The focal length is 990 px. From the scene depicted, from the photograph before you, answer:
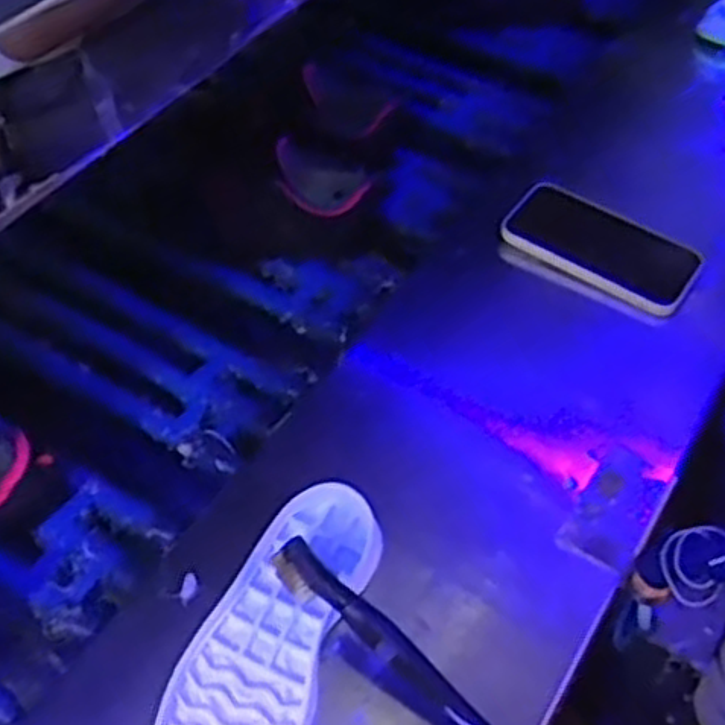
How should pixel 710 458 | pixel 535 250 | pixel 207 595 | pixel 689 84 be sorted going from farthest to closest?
pixel 689 84, pixel 710 458, pixel 535 250, pixel 207 595

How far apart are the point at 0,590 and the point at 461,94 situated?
650mm

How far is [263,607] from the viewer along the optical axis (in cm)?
58.9

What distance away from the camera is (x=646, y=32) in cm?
105.9

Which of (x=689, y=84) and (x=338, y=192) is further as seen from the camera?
(x=689, y=84)

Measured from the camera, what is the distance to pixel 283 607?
58.8 centimetres

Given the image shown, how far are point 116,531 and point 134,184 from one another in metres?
0.362

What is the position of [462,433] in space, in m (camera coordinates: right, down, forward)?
(0.069, 0.048, 0.676)

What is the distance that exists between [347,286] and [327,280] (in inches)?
0.69

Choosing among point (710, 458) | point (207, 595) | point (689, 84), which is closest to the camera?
point (207, 595)

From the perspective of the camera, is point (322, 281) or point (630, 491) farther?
point (322, 281)

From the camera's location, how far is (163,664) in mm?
582

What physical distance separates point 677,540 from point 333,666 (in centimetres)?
20.7

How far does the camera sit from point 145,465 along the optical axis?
0.750 m

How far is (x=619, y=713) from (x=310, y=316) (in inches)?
15.90

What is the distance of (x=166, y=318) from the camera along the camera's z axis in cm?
80.0

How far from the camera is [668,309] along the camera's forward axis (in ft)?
2.463

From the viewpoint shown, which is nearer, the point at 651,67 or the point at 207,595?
the point at 207,595

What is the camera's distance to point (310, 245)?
835mm

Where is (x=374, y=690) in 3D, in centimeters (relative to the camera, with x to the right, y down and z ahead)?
(0.8, 18.3, 56.5)

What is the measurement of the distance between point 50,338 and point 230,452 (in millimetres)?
192

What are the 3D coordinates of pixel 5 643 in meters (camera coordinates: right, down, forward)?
(-0.224, 0.176, 0.642)

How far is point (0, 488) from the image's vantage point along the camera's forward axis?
2.079ft
